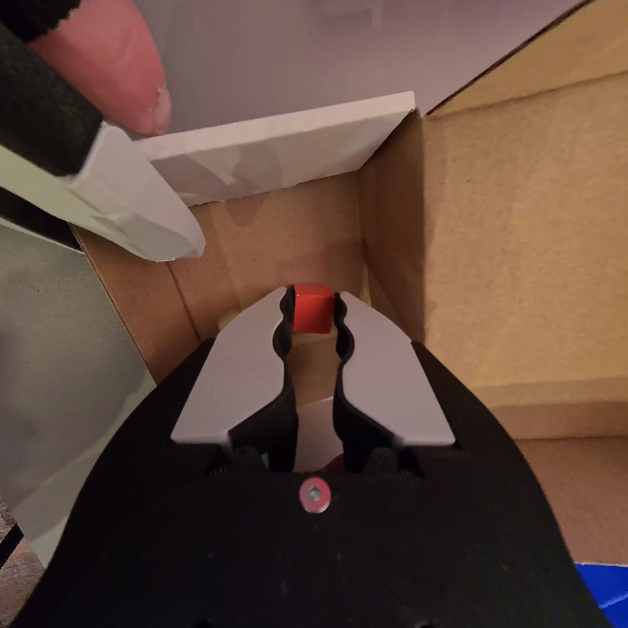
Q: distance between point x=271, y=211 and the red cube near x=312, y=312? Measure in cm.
5.5 centimeters
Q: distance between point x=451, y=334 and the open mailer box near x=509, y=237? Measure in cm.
4.1 centimeters
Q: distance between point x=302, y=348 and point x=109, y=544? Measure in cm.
12.5 centimeters
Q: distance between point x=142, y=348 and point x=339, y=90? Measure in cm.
13.7 centimeters
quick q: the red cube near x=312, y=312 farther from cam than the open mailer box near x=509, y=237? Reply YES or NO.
YES
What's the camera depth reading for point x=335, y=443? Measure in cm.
20.4 centimeters
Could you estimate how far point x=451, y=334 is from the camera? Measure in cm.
11.2 centimeters
